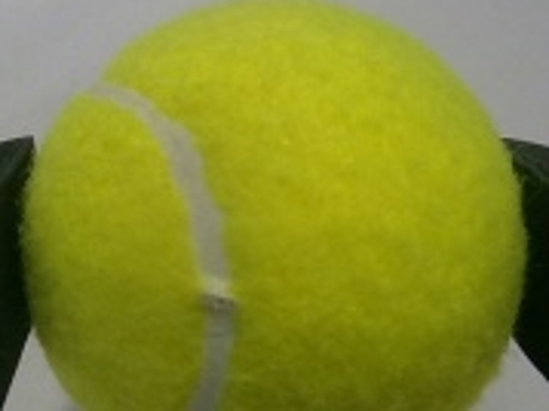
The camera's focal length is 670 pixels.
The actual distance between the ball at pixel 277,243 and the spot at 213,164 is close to 1.0 cm.
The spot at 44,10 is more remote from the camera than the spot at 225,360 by 13.0 cm.
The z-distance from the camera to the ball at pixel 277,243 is 6.3 cm.
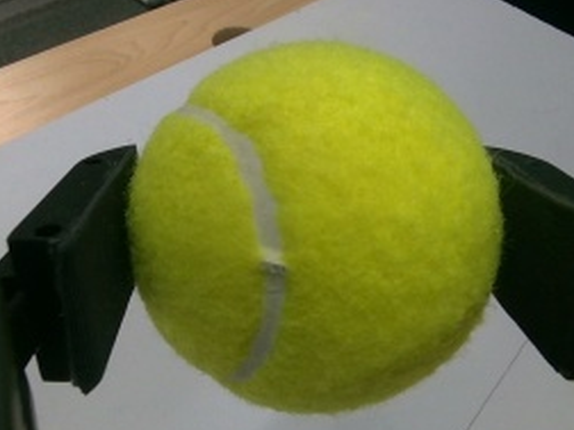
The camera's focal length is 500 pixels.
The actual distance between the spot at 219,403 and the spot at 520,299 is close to 16.7 cm.
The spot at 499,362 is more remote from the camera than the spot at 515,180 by 16.5 cm.
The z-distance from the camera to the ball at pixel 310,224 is 6.3 cm.
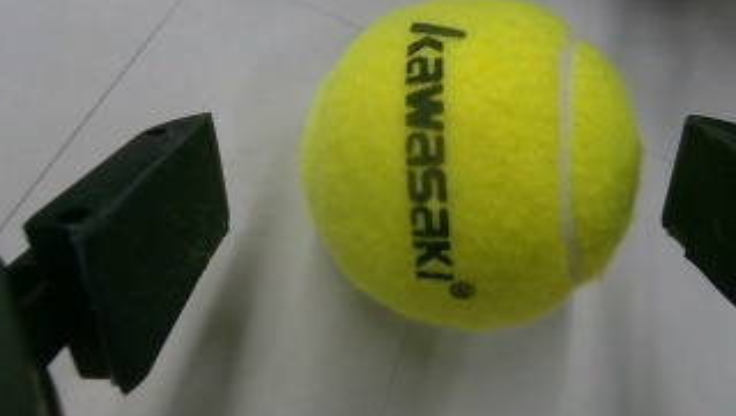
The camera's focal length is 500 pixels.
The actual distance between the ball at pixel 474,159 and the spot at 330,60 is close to 8.9 cm.
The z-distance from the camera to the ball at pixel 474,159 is 7.3 cm.
